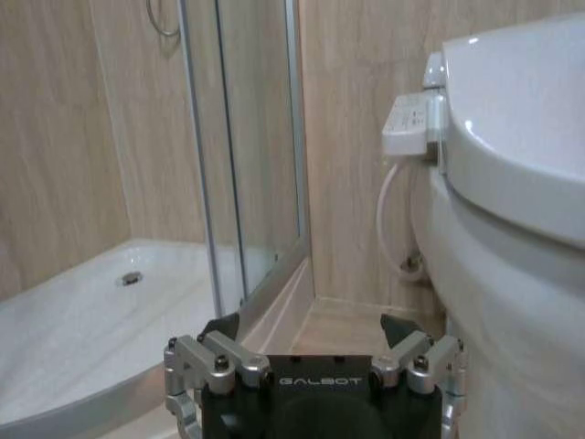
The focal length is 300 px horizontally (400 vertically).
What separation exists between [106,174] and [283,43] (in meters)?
0.87

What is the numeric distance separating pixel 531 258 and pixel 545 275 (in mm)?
16

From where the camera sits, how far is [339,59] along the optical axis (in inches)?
34.73

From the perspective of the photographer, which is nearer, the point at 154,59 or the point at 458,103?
the point at 458,103

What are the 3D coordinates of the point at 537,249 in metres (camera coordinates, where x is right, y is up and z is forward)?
(0.223, -0.016, 0.273)

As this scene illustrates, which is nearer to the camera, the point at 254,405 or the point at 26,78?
the point at 254,405

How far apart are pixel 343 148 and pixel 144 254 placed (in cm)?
90.2

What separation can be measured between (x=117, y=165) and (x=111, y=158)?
4.2 centimetres

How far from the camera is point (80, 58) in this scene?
1.13 metres

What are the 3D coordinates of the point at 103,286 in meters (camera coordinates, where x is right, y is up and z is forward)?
(-0.723, -0.169, 1.100)

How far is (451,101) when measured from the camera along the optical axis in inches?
15.98

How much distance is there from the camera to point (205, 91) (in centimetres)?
59.5

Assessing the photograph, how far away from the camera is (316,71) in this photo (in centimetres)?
91.2

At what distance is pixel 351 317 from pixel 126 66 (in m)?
1.09

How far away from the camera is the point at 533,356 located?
297mm

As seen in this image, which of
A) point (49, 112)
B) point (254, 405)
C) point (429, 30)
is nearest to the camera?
point (254, 405)

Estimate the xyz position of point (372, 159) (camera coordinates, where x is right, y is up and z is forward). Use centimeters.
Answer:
(23.5, 15.4, 91.1)

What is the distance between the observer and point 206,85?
0.59 metres

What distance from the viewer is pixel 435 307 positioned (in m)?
0.94

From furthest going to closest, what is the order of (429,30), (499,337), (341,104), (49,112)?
(49,112) > (341,104) > (429,30) > (499,337)

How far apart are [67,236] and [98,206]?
0.15 meters

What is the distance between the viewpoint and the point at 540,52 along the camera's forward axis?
42.0cm

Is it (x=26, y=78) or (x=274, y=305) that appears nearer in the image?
(x=274, y=305)
